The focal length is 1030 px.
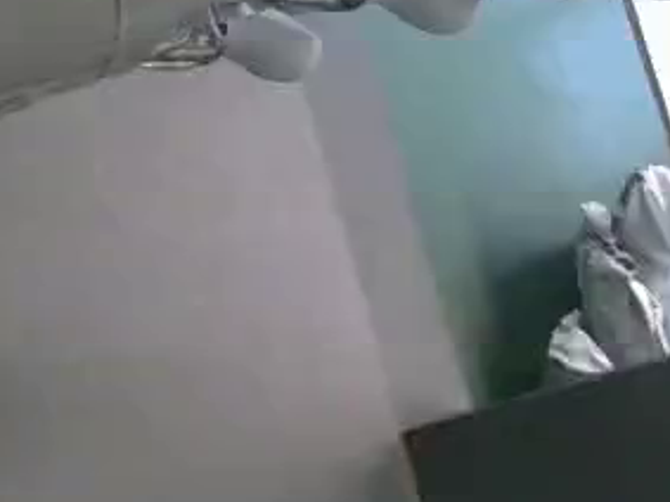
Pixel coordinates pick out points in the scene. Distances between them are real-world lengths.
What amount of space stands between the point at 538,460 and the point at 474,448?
2.2 cm

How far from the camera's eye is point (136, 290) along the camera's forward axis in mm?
264

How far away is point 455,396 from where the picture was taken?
35.9 cm

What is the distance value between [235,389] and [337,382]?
0.04m

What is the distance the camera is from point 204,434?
267mm

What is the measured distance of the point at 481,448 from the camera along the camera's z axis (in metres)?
0.31

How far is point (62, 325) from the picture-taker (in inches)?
9.62

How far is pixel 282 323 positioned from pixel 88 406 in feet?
0.25

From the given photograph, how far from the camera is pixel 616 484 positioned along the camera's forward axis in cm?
28.3

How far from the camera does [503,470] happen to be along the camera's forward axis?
0.31 metres

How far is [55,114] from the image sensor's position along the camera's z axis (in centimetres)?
26.2

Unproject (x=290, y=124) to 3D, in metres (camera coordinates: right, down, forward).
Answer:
(-0.014, -0.041, 0.335)

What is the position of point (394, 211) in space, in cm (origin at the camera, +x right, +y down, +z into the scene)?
(2.2, -1.4, 36.7)

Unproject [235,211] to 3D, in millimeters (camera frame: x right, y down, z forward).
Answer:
(-28, -11, 302)

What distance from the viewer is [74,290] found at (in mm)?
250
